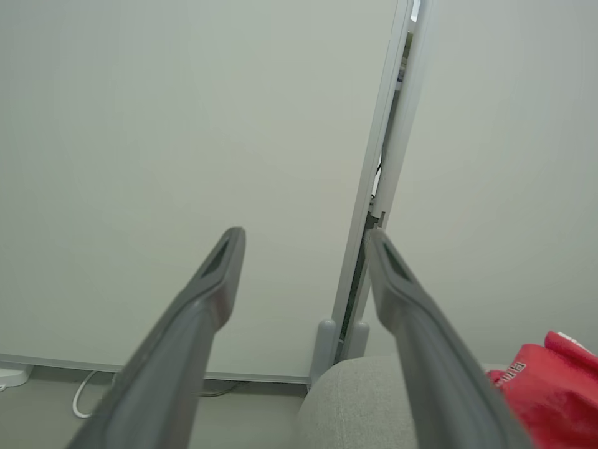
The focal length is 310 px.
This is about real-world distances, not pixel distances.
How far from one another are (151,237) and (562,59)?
2.709 ft

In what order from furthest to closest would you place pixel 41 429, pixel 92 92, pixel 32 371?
1. pixel 32 371
2. pixel 41 429
3. pixel 92 92

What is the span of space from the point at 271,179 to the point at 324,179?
0.325 feet

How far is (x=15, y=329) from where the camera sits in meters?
0.631

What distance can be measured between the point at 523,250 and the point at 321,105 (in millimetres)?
531

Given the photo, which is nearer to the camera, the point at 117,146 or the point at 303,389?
the point at 117,146

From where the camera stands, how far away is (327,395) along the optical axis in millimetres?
368

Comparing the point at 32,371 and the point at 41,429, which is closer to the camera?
the point at 41,429

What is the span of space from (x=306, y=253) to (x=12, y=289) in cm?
58.2

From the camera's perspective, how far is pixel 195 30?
19.36 inches

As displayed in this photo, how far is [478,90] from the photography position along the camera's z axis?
0.545 m

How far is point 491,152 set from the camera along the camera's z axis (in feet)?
1.909

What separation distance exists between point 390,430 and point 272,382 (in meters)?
0.540

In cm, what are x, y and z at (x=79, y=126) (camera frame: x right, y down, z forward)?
(-37.1, -16.4, 52.3)

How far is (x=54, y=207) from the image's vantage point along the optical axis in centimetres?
56.1

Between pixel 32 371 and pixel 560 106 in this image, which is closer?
pixel 560 106

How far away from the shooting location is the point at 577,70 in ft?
1.745

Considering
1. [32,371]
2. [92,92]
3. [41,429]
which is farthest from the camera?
[32,371]

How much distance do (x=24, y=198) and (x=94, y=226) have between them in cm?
12.7

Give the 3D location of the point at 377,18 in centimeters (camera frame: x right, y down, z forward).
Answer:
(13.1, -34.4, 50.5)

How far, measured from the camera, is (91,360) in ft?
2.178

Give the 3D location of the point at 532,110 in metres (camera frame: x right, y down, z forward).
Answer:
(0.442, -0.215, 0.559)

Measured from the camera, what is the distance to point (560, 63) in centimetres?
52.7
